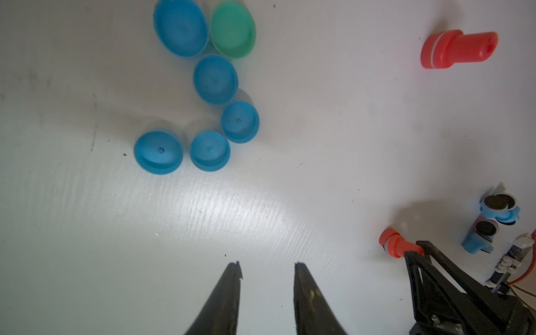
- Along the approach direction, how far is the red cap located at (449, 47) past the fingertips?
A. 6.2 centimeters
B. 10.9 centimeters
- B.
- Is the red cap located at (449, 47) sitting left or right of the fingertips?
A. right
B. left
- A.
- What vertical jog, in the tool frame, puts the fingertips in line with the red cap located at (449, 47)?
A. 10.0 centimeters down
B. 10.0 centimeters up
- B.
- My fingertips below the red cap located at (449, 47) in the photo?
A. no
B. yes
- B.
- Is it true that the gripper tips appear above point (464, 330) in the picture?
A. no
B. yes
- B.
